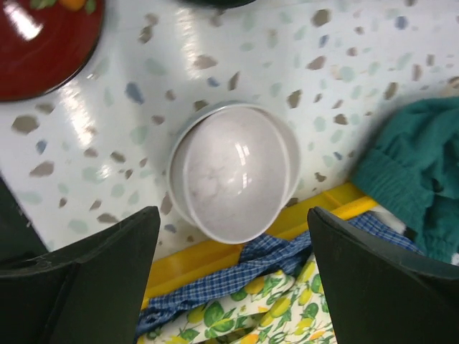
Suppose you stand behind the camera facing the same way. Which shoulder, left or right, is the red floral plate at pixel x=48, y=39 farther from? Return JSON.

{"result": "right"}

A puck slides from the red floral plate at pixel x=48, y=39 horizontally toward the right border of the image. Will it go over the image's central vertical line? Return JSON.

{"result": "yes"}

